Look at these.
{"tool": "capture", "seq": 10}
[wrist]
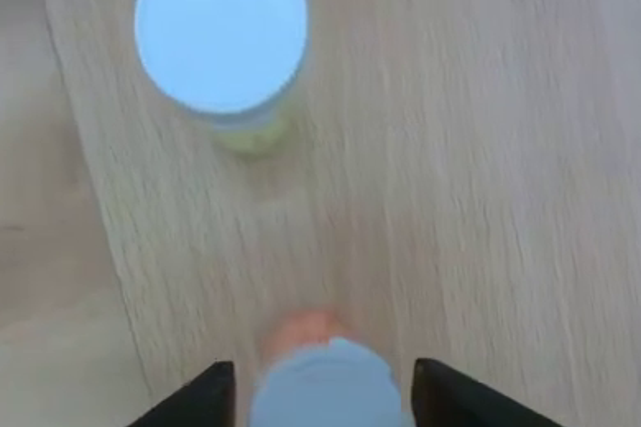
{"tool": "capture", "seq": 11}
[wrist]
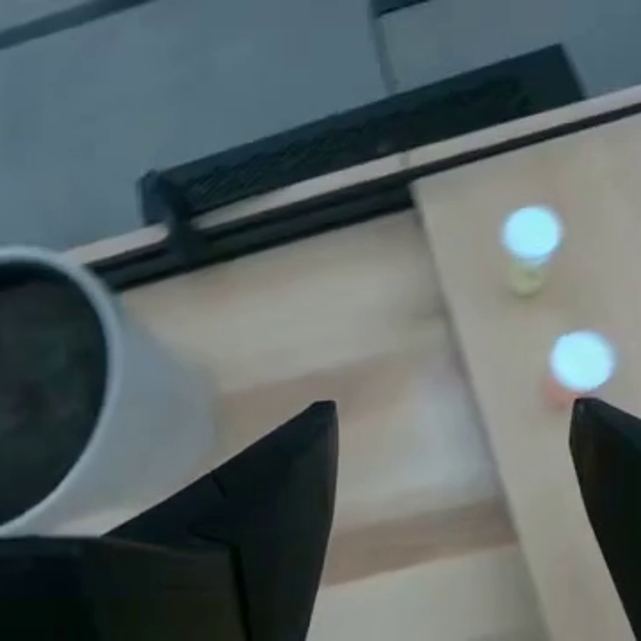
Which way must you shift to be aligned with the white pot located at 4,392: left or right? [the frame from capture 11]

Left

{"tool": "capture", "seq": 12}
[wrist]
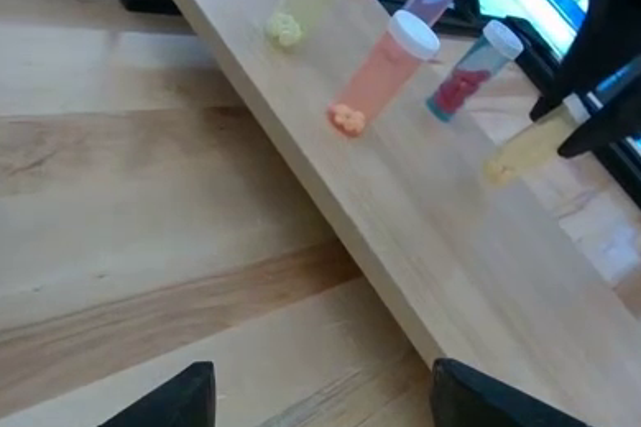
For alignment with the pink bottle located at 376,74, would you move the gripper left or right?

Right

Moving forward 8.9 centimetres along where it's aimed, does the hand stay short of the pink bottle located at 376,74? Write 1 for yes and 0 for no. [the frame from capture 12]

1

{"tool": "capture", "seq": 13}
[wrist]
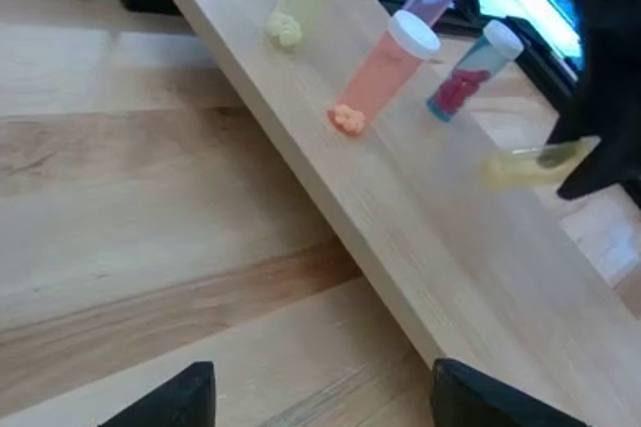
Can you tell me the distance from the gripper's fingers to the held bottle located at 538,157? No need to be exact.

About 27 centimetres

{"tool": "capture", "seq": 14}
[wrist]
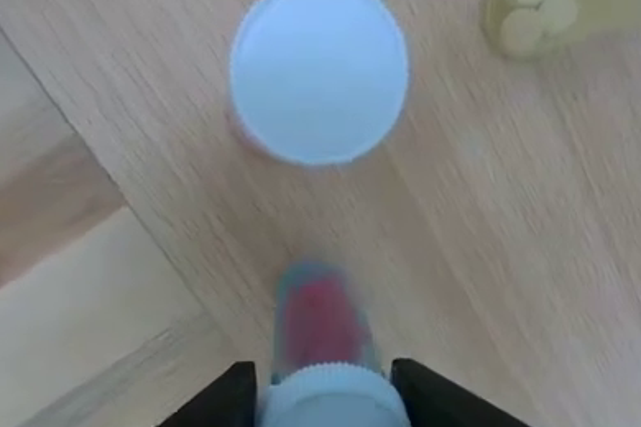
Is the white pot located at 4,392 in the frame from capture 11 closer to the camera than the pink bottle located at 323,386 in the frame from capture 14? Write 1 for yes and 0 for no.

0

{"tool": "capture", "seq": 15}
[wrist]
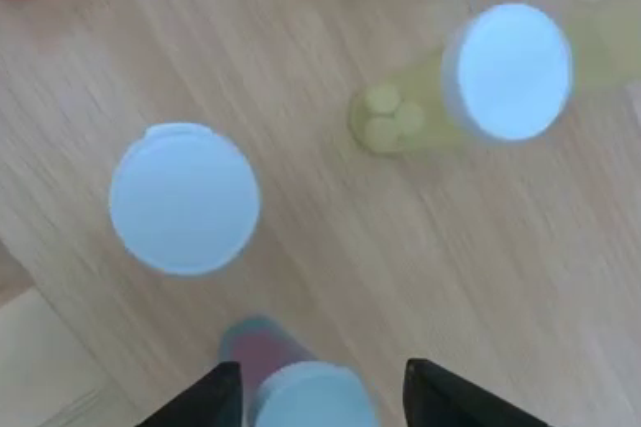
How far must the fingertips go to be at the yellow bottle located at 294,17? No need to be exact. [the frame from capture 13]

About 27 centimetres

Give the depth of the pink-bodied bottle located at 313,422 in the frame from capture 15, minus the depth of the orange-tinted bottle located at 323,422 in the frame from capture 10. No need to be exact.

2 centimetres

